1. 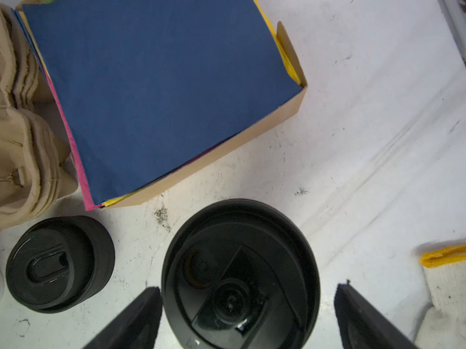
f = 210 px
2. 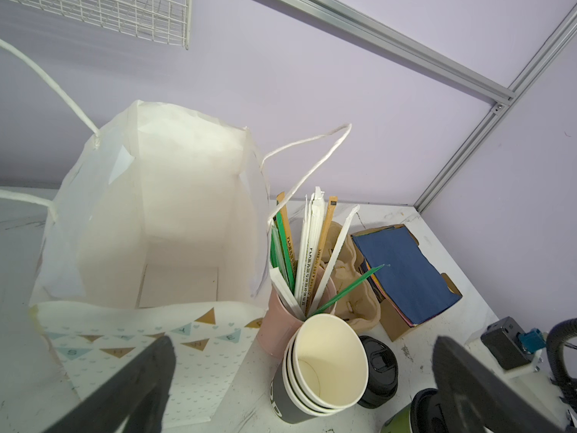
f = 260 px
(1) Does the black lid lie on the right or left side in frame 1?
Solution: left
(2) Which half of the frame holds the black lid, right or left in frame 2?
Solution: right
